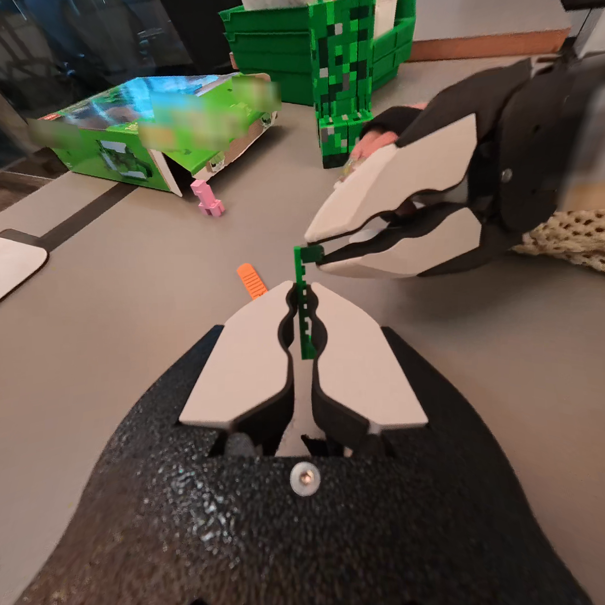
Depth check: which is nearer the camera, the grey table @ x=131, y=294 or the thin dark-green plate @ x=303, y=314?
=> the thin dark-green plate
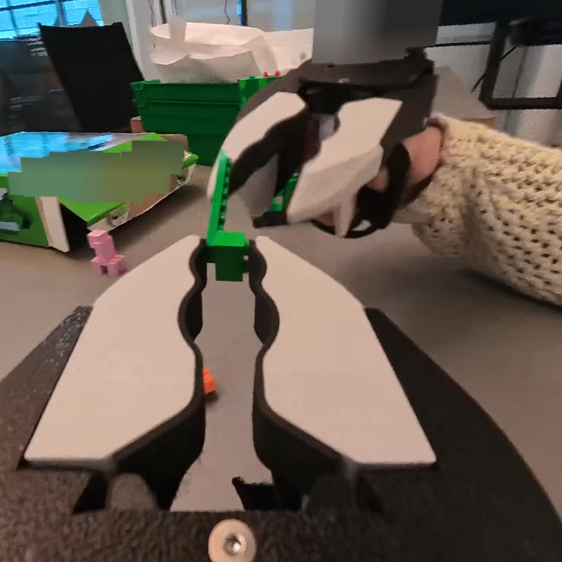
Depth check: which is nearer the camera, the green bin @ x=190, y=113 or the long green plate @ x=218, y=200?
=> the long green plate
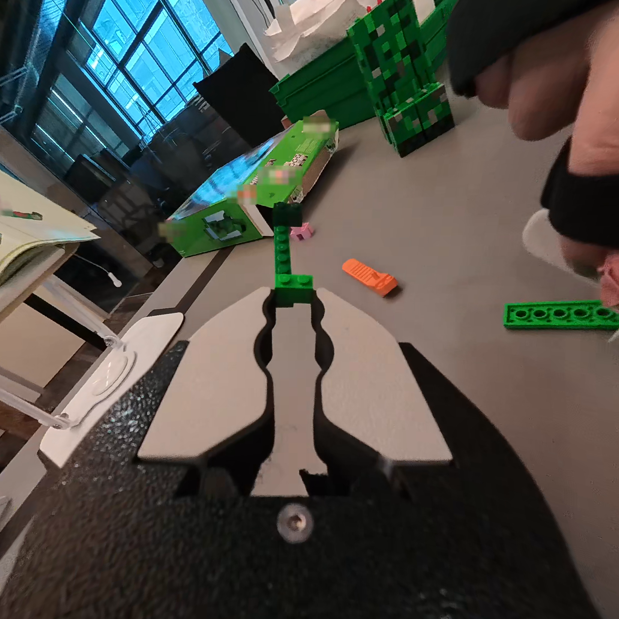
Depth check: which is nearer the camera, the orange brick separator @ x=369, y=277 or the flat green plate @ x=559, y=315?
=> the flat green plate
